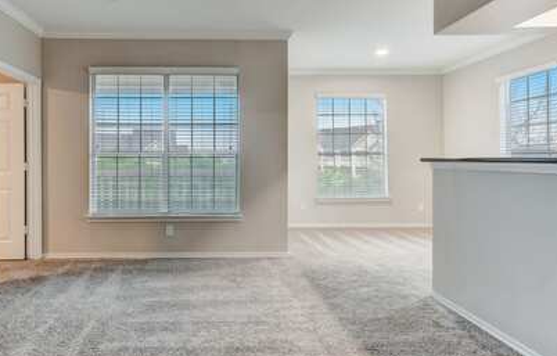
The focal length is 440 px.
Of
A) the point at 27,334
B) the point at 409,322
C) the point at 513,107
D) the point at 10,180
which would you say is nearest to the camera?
the point at 27,334

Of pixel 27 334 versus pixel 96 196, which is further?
pixel 96 196

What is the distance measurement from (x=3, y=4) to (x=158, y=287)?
9.68 feet

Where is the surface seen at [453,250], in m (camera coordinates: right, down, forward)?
(1.29, 0.53, 3.58)

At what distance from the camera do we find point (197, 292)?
3759mm

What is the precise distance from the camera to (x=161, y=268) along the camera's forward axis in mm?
4548

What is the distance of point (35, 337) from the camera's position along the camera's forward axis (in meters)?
2.71

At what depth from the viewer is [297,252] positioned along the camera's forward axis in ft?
18.1

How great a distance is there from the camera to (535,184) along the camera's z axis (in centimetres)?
273

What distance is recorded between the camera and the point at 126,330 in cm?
290

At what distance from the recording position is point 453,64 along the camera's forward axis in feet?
23.9

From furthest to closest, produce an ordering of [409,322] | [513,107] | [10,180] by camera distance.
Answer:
[513,107], [10,180], [409,322]

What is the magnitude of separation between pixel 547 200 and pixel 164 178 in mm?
3637

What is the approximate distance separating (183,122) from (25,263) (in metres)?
2.31

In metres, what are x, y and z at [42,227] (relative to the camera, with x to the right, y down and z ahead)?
(-2.68, 0.57, 4.76)

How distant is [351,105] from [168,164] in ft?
12.3

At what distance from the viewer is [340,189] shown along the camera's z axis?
7632mm

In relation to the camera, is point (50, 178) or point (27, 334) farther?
point (50, 178)

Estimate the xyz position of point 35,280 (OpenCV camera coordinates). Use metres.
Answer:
(-2.27, 0.96, 3.94)

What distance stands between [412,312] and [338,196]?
4.20 metres

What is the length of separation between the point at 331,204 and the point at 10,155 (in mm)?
4899

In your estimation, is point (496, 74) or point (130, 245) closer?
point (130, 245)

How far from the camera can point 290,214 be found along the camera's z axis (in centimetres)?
744
